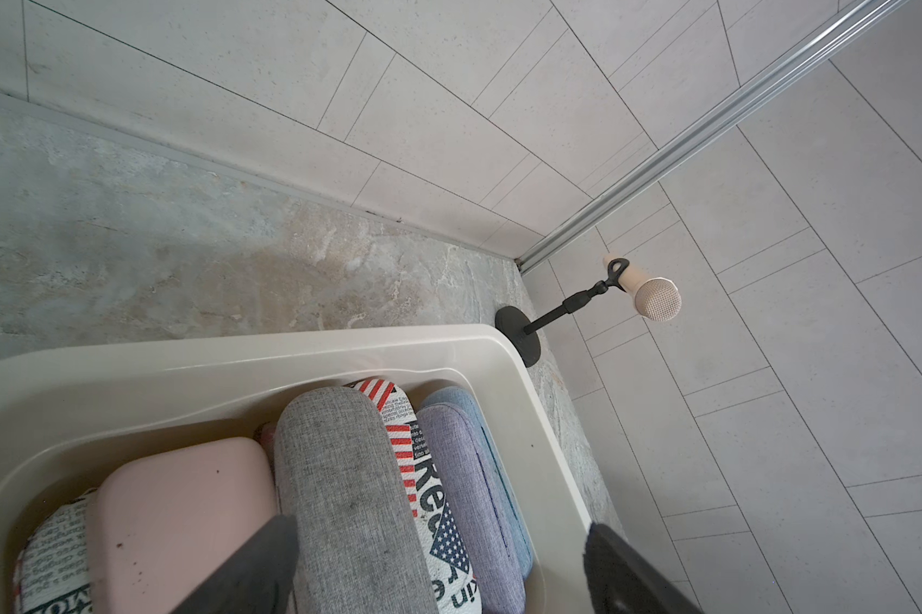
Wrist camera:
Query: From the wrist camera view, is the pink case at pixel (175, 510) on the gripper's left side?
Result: yep
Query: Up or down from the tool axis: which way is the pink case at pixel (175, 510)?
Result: down
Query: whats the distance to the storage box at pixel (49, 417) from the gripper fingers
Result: around 14.3cm
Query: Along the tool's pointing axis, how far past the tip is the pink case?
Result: around 4.1cm
